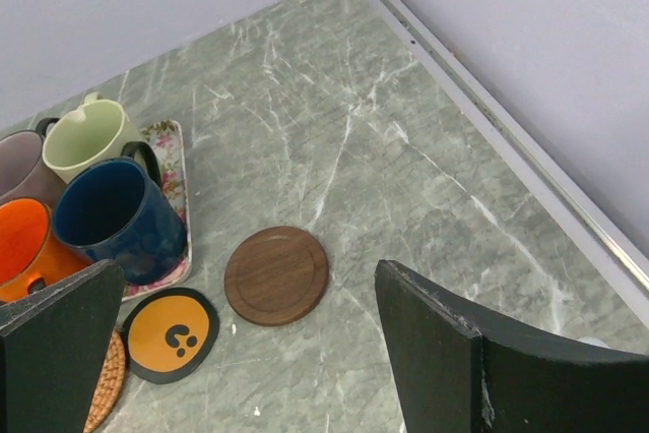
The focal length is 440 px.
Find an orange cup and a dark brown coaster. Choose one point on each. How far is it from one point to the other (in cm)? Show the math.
Orange cup: pixel (15, 228), depth ≈ 39.4 cm
Dark brown coaster: pixel (276, 275), depth ≈ 36.8 cm
Offset in the image plane ≈ 23.7 cm
Depth offset = 39.4 - 36.8 = 2.6 cm
Distance = sqrt(offset in the image plane^2 + depth offset^2) = sqrt(23.7^2 + 2.6^2) = 23.8 cm
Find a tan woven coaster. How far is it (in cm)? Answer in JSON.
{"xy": [112, 377], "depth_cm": 35.9}
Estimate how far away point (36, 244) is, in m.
0.40
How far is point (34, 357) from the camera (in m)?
0.09
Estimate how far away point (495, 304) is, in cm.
30.9
